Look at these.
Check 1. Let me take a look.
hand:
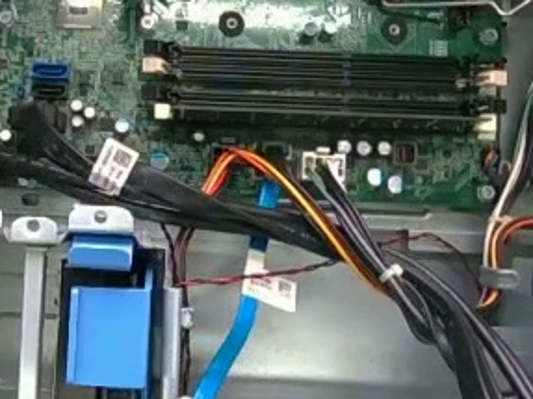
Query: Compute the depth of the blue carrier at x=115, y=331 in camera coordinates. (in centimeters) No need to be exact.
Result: 19 centimetres.
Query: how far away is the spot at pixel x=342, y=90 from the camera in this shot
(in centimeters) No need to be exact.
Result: 34 centimetres.
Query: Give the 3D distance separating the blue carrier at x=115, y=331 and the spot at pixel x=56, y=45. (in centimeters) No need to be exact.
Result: 18 centimetres.
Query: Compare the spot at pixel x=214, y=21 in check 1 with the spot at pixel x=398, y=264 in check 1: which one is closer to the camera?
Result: The spot at pixel x=398, y=264 in check 1.
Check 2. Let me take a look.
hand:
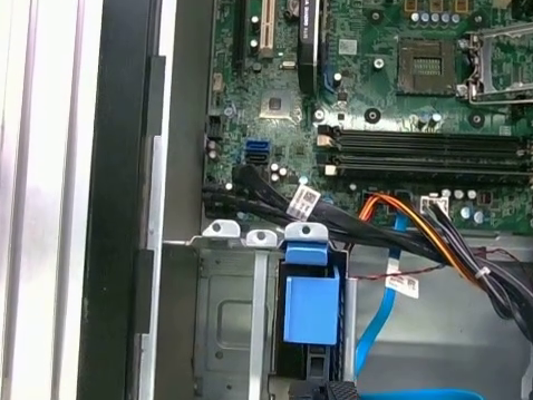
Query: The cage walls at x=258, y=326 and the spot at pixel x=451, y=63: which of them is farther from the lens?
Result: The spot at pixel x=451, y=63.
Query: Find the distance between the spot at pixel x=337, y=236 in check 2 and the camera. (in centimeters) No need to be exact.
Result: 26 centimetres.
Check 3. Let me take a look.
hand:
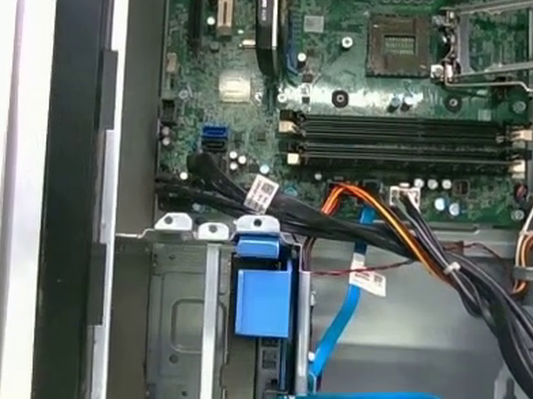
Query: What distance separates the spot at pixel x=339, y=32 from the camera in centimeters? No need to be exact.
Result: 37 centimetres.
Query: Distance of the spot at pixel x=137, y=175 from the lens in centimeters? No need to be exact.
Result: 31 centimetres.
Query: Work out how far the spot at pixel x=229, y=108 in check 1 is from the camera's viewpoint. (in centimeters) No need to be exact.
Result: 32 centimetres.
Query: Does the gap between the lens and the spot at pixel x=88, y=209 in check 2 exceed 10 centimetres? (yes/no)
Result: Yes.
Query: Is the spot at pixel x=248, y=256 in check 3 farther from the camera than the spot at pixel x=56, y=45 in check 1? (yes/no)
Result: No.
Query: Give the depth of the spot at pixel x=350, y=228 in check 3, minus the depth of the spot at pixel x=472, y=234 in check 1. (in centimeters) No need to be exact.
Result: -7 centimetres.
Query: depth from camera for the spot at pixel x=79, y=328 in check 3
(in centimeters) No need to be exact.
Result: 20 centimetres.
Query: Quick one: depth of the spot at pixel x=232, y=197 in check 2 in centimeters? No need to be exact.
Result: 27 centimetres.
